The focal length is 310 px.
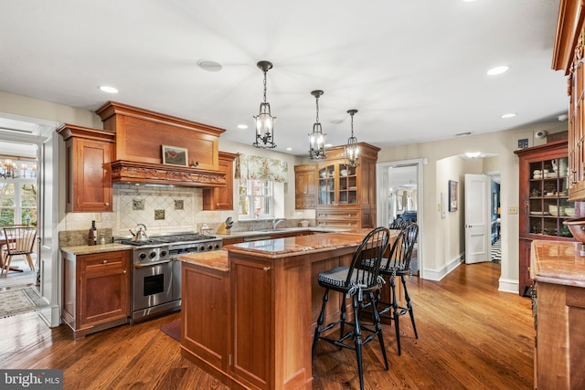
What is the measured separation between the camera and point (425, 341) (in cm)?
298

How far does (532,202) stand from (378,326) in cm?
335

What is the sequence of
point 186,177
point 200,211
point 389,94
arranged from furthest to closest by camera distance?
point 200,211 > point 186,177 > point 389,94

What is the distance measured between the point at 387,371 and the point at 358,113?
2794mm

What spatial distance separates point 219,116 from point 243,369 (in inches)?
116

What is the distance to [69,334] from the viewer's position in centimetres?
316

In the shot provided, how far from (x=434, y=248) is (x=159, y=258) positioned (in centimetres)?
446

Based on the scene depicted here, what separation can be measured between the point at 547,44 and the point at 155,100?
3525 mm

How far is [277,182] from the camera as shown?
253 inches

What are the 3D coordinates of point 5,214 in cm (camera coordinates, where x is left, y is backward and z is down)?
(648, -693, 43)

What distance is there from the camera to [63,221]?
347cm

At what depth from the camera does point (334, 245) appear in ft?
7.58

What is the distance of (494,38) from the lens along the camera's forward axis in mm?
2127

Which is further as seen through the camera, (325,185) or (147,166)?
(325,185)

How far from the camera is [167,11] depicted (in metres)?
1.83

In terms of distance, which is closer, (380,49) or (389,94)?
(380,49)

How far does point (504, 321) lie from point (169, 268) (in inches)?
155

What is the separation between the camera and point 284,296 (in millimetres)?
1985

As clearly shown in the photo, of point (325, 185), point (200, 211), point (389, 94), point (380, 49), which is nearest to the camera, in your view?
point (380, 49)

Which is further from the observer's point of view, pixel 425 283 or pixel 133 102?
pixel 425 283

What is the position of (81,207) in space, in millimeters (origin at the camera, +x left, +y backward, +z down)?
(2321, -3383, 141)

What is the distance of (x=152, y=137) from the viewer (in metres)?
3.79

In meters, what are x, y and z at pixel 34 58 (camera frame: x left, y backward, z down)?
(2.01, -2.39, -1.06)
